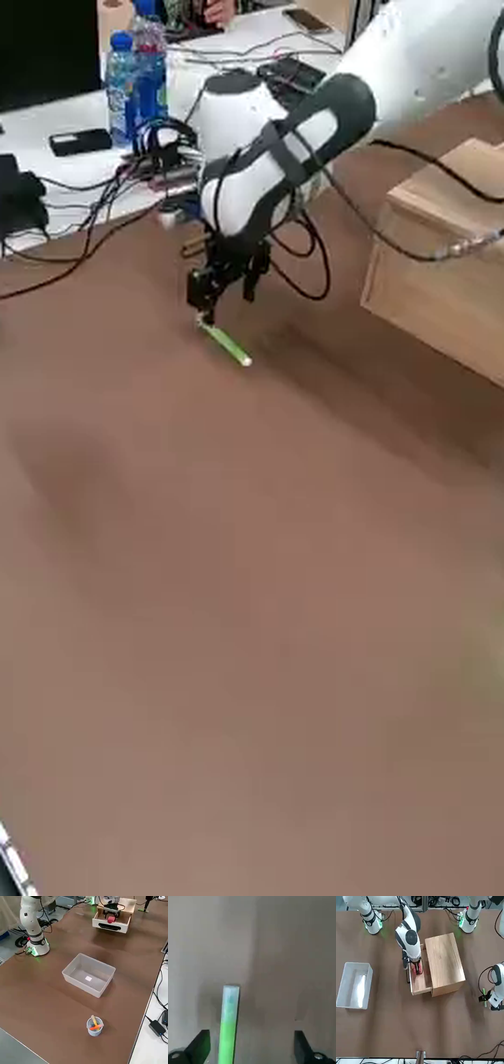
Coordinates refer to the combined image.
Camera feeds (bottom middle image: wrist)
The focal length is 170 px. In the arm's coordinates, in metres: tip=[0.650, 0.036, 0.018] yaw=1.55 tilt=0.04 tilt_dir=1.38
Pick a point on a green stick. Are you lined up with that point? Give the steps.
Green stick: pixel (228, 1032)
Spot straight below the gripper: (253, 1029)
Error right in the picture ≈ -0.024 m
Error up in the picture ≈ 0.003 m
Picture right, in the arm's axes = (cos(yaw), sin(yaw)) = (cos(1.55), sin(1.55)) = (0.021, 1.000)
Picture up, in the arm's axes = (-sin(yaw), cos(yaw)) = (-1.000, 0.021)
Move = error right * picture right + error up * picture up = -0.024 * (0.021, 1.000) + 0.003 * (-1.000, 0.021) = (-0.004, -0.024) m
New position = tip + move = (0.650, 0.036) + (-0.004, -0.024) = (0.646, 0.012) m
Length of the move = sqrt((-0.004)^2 + (-0.024)^2) = 0.024 m
Lined up (within 0.02 m)? 0.024 >= 0.02, so no
